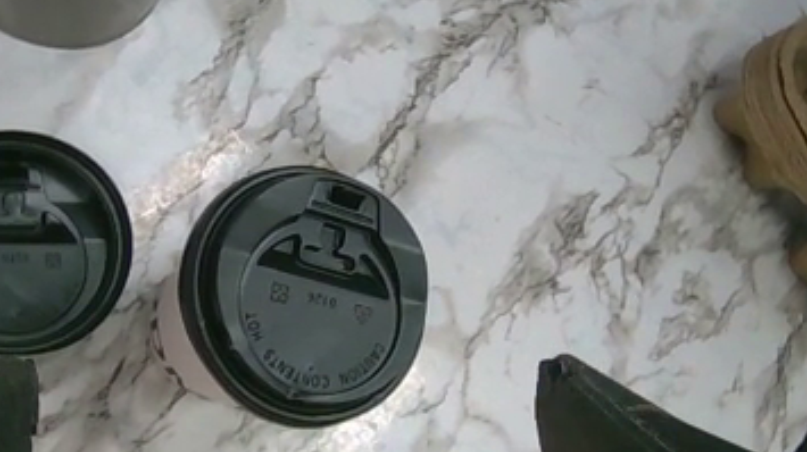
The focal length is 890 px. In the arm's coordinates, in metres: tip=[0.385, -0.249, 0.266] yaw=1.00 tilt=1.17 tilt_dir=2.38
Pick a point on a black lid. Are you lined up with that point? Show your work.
Black lid: at (12, 228)
Where the gripper would land if lowered vertically: (54, 444)
Error right in the picture ≈ -0.025 m
Error up in the picture ≈ 0.086 m
Picture right, in the arm's axes = (cos(yaw), sin(yaw)) = (cos(1.00), sin(1.00)) = (0.540, 0.841)
Picture up, in the arm's axes = (-sin(yaw), cos(yaw)) = (-0.841, 0.540)
Move = error right · picture right + error up · picture up = -0.025 · (0.540, 0.841) + 0.086 · (-0.841, 0.540) = (-0.086, 0.025) m
New position = tip + move = (0.385, -0.249) + (-0.086, 0.025) = (0.299, -0.224) m
Distance to move = √((-0.086)² + 0.025²) = 0.090 m
Lined up (within 0.02 m)? 0.090 ≥ 0.02, so no
